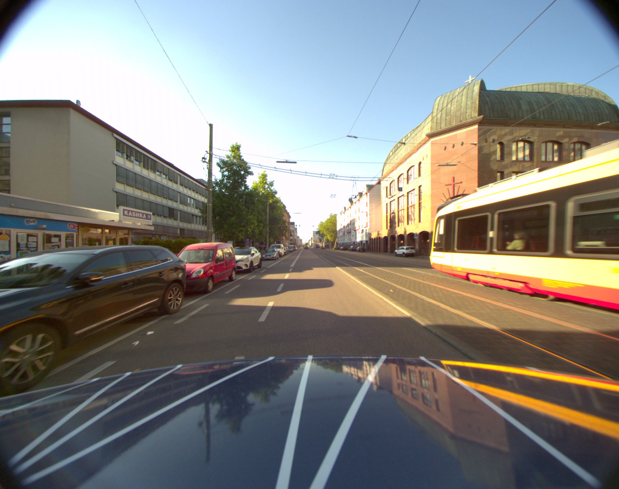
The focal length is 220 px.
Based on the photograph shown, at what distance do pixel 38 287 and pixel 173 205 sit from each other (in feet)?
132

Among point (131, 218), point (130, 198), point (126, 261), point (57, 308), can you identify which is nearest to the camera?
point (57, 308)

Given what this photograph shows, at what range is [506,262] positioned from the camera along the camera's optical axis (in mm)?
6106

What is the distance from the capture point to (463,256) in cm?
786

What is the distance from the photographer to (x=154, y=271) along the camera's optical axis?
4.78 m

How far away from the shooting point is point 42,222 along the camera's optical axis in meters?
10.4

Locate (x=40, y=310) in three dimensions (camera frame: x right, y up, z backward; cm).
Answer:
(-336, -79, -270)

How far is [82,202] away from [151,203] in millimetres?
10178

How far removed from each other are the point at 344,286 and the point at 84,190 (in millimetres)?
29743

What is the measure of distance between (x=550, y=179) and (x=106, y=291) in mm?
9343

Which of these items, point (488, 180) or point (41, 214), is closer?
point (41, 214)

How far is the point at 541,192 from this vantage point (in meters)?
5.26

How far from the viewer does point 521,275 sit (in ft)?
19.0

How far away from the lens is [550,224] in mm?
7347

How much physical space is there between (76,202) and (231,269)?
24.1 meters

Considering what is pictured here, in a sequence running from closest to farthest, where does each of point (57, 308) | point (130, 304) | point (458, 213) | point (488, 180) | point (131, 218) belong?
point (57, 308) < point (130, 304) < point (458, 213) < point (131, 218) < point (488, 180)

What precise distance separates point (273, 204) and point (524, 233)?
44.2 meters

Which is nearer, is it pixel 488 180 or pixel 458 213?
pixel 458 213

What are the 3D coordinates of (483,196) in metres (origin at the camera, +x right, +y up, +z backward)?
(5.56, 1.61, -6.98)

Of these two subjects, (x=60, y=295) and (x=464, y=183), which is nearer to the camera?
(x=60, y=295)

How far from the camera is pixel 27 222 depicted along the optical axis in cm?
982

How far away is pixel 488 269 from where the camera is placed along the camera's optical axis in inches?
265

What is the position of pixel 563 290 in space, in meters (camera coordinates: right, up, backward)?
(5.58, -0.97, -4.81)
